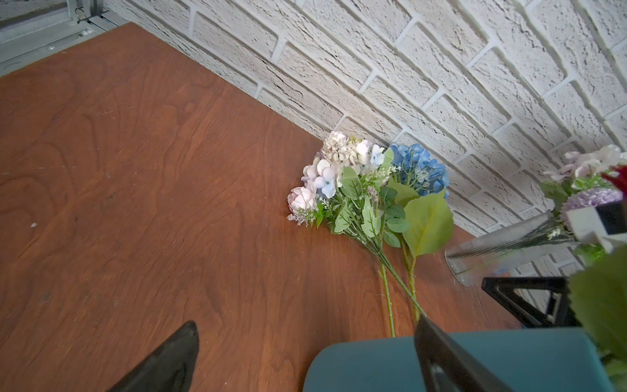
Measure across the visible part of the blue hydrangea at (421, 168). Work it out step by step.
Physical size ~ 10.0 cm
Opposite edges: (399, 171), (444, 165)
Apparent size = sqrt((444 - 399)**2 + (171 - 165)**2) = 45 px
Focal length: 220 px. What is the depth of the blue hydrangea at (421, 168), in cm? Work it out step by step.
Distance = focal length * physical size / apparent size = 220 * 10.0 / 45 = 48.9 cm
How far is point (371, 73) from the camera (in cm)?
42.0
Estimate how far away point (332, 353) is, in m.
0.222
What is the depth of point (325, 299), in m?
0.293
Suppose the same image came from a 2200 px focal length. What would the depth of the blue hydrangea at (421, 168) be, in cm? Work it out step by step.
Distance = focal length * physical size / apparent size = 2200 * 10.0 / 45 = 488.9 cm
